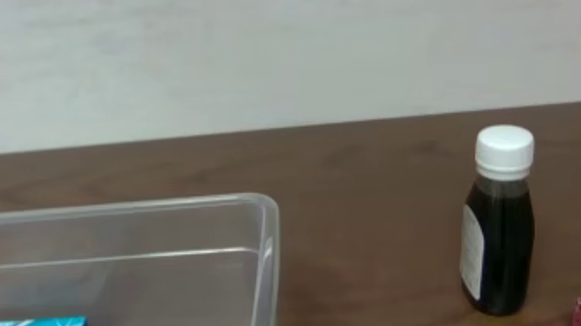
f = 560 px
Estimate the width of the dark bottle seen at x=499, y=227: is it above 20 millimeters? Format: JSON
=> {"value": true}
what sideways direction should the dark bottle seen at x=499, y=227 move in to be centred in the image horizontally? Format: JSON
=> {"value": "left"}
